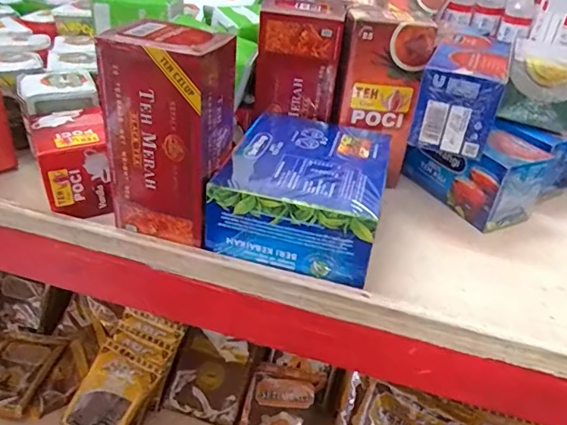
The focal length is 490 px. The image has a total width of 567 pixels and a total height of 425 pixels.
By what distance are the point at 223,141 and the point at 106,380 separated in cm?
48.4

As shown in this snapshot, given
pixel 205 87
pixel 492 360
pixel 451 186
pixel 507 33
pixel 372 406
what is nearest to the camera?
pixel 205 87

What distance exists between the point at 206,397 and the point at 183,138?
0.501 m

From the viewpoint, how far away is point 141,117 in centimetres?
28.7

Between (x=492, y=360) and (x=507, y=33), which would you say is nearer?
(x=492, y=360)

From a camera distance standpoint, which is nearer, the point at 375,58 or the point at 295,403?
the point at 375,58

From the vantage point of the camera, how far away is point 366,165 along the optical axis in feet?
1.127

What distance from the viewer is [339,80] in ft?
1.273

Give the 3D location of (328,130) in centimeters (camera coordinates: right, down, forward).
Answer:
(3.6, -6.4, 38.8)

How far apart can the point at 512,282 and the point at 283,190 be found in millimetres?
177

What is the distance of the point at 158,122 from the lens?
0.289 meters

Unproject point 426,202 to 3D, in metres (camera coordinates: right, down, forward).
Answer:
(0.123, -0.009, 0.424)

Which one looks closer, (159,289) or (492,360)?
(492,360)

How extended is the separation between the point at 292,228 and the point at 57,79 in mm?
259

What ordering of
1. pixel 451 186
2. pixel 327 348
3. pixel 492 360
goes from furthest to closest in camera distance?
pixel 451 186
pixel 327 348
pixel 492 360

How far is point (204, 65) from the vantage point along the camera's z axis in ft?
0.873

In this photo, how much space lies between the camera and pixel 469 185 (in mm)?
395

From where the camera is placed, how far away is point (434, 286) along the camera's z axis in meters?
0.336

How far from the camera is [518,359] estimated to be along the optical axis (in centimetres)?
29.4

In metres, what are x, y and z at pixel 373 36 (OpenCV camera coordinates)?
(0.067, -0.131, 0.366)

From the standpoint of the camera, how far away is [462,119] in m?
0.352

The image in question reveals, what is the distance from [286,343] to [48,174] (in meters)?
0.203

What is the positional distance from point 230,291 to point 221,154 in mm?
93
